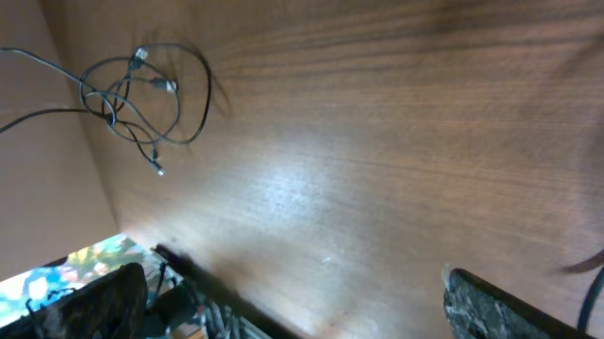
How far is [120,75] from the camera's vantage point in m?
0.532

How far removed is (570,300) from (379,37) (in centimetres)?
18.8

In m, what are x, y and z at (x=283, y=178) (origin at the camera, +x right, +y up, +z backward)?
(-0.018, -0.009, -0.309)

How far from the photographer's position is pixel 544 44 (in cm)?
14.5

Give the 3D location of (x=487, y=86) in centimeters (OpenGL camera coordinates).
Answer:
(10.0, 4.5, -16.6)

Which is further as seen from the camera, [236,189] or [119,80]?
[119,80]

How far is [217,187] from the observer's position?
1.353 ft

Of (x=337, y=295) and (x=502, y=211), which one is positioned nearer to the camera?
(x=502, y=211)

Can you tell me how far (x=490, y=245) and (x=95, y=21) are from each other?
67.5 centimetres

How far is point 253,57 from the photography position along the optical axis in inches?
11.26

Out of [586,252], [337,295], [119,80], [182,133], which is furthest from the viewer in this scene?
[119,80]

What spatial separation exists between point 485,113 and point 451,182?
0.047 metres

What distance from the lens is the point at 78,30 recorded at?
0.624m

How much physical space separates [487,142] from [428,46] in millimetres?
65

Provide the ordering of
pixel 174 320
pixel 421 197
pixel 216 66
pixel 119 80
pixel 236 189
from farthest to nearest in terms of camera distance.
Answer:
1. pixel 119 80
2. pixel 174 320
3. pixel 236 189
4. pixel 216 66
5. pixel 421 197

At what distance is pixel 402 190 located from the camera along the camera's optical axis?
221mm

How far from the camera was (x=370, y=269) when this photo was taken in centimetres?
26.6

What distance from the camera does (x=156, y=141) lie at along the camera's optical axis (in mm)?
512

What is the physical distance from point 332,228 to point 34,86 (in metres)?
0.908

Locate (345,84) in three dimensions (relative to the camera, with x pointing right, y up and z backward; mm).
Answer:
(32, 62, -227)

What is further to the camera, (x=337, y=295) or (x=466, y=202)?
(x=337, y=295)

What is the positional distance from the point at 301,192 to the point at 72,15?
26.08 inches

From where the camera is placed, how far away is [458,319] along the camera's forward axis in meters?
0.088
